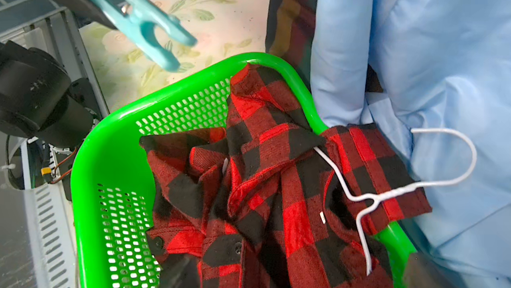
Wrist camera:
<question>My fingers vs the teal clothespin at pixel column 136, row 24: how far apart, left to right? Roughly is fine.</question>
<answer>7 cm left</answer>
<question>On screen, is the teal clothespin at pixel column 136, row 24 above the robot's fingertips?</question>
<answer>yes</answer>
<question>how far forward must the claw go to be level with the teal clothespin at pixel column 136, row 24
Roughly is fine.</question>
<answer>6 cm</answer>
